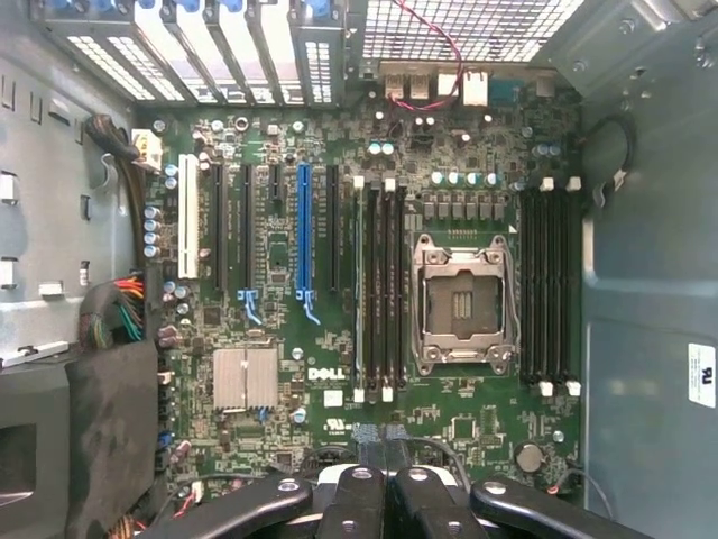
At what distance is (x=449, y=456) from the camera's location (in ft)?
1.033

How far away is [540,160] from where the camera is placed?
0.332 metres

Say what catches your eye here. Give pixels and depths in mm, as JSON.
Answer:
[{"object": "green motherboard", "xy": [482, 431], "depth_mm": 330}]

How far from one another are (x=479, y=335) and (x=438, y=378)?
0.146ft

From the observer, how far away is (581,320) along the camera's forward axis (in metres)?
0.332

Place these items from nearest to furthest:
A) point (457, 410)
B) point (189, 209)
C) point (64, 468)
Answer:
point (64, 468)
point (189, 209)
point (457, 410)

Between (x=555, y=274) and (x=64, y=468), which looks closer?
(x=64, y=468)

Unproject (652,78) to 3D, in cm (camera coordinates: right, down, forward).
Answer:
(16.8, -11.2, 24.9)

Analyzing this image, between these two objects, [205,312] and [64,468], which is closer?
[64,468]

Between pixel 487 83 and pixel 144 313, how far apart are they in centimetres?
28.9

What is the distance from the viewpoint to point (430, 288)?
32.5 cm

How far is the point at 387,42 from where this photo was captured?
0.269m

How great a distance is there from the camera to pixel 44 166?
0.730ft

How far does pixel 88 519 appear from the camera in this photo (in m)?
0.217

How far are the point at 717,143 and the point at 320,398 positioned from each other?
27.8 cm

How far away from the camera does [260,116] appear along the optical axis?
0.324m

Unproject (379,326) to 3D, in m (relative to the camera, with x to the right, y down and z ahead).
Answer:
(0.016, 0.038, 0.323)

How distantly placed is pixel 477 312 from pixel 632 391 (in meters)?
0.109
